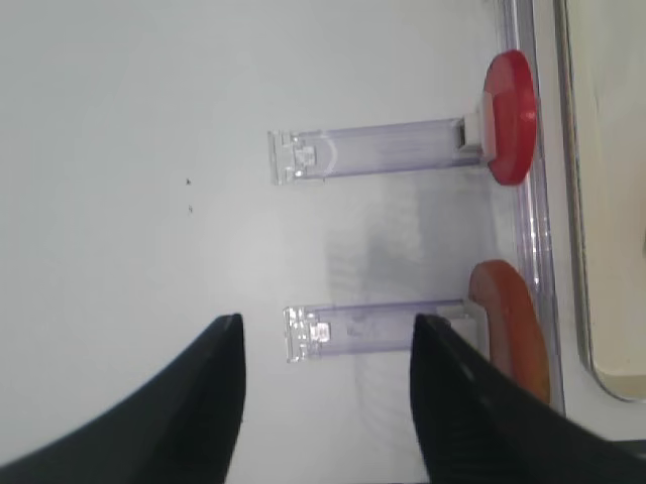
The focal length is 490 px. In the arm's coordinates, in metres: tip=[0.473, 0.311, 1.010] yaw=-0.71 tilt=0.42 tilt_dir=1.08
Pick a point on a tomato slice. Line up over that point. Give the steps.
Tomato slice: pixel (510, 115)
Spot straight below the gripper: (354, 270)
Gap right in the picture ≈ 0.091 m
Gap up in the picture ≈ 0.092 m
Picture right, in the arm's axes = (cos(yaw), sin(yaw)) = (cos(-0.71), sin(-0.71)) = (0.758, -0.652)
Picture up, in the arm's axes = (-sin(yaw), cos(yaw)) = (0.652, 0.758)
Move = gap right × picture right + gap up × picture up = 0.091 × (0.758, -0.652) + 0.092 × (0.652, 0.758) = (0.129, 0.010) m
New position = tip + move = (0.473, 0.311) + (0.129, 0.010) = (0.602, 0.321) m
Length of the move = √(0.129² + 0.010²) = 0.129 m
Lined up before moving (within 0.02 m)? 0.129 ≥ 0.02, so no
